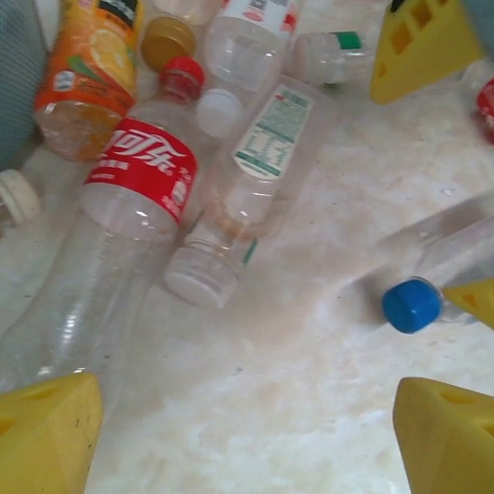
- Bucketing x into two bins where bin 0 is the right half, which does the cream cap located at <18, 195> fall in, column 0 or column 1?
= column 1
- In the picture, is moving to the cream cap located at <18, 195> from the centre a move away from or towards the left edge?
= towards
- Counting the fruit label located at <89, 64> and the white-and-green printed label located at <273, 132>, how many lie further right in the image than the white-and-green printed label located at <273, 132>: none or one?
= none
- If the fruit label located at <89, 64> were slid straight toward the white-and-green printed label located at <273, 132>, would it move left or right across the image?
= right
